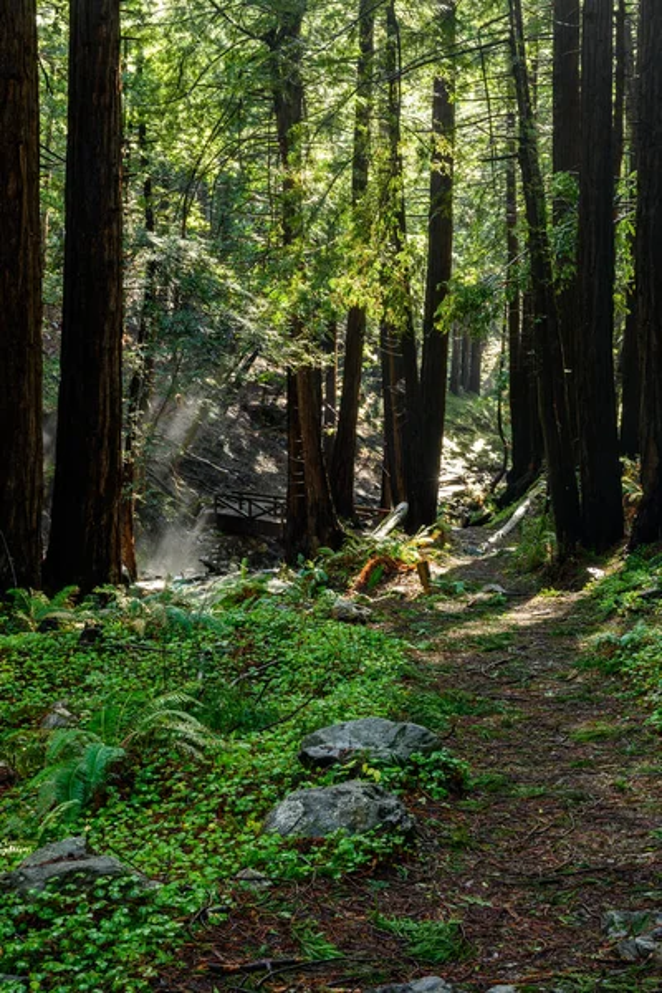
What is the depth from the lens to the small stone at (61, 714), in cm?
603.9
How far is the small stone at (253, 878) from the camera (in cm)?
397.3
